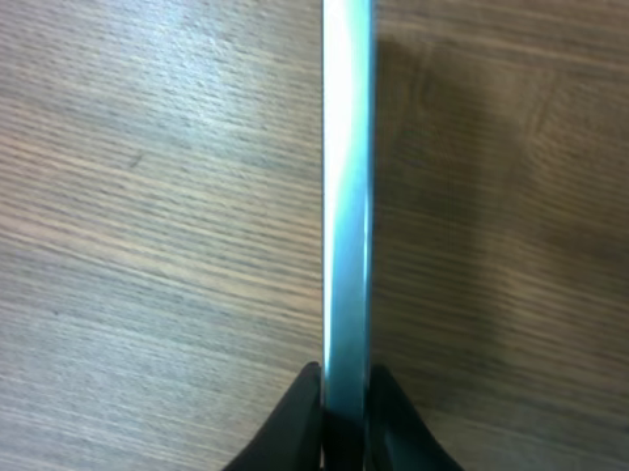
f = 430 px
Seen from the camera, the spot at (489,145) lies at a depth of 13 cm.
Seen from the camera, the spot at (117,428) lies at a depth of 17 cm.
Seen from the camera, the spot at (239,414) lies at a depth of 16 cm.
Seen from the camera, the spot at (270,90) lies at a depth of 14 cm.
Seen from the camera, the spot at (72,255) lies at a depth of 16 cm.
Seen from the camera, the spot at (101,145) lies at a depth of 15 cm.
